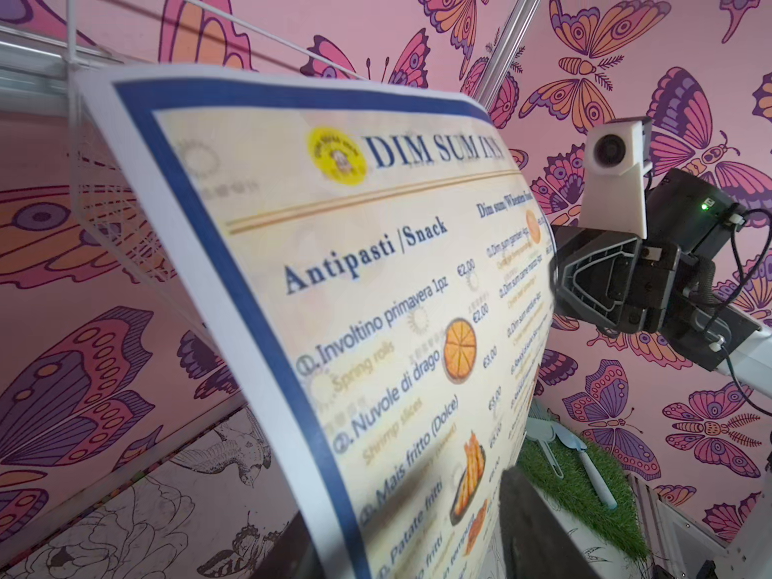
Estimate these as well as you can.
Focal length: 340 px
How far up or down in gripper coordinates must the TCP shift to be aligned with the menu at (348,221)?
up by 67 mm
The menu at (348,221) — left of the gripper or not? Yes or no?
yes
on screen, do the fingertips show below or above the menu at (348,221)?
below
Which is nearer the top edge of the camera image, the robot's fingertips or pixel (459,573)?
the robot's fingertips
